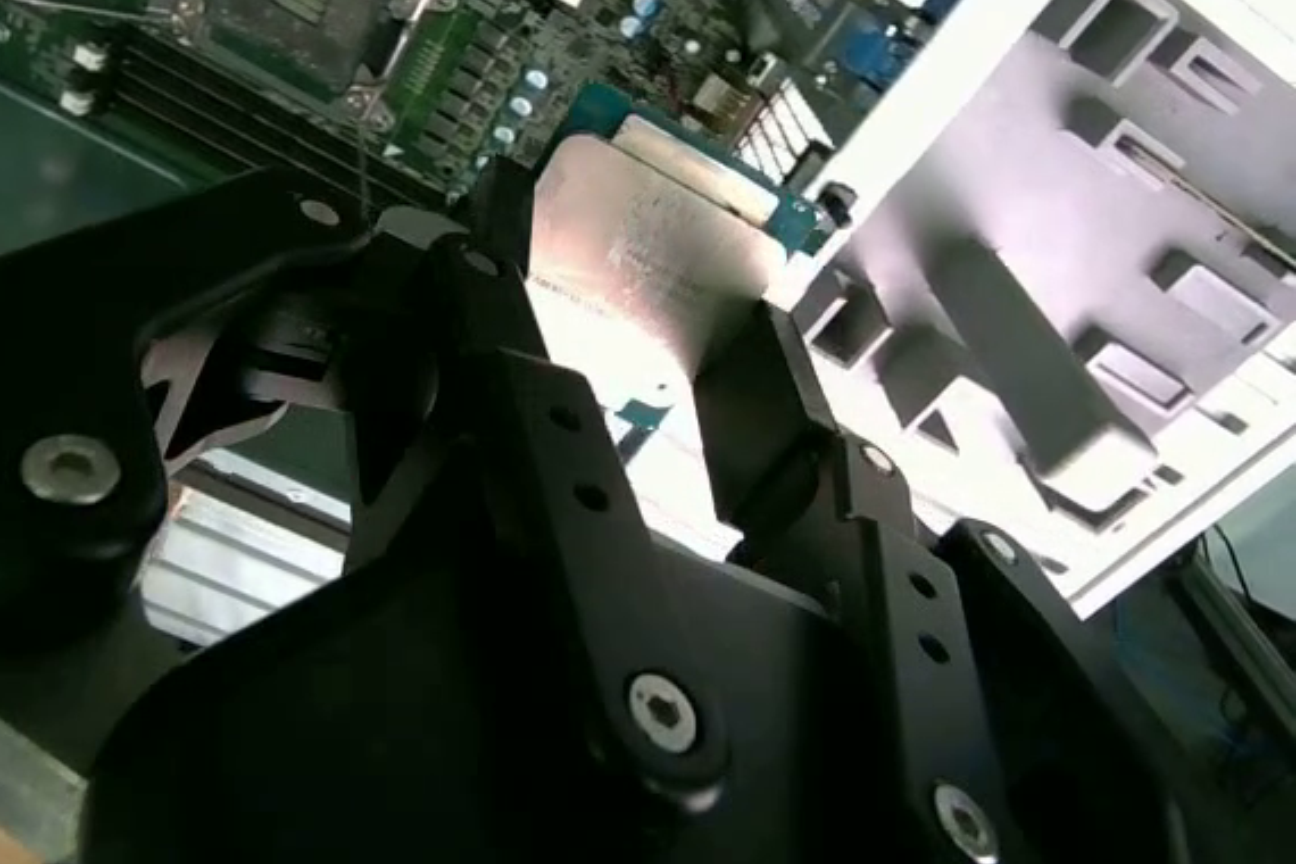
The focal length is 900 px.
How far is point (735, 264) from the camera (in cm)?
14.9
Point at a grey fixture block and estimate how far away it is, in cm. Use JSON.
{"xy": [1085, 451], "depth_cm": 28.3}
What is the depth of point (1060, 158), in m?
0.38
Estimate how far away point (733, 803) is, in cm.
6.6
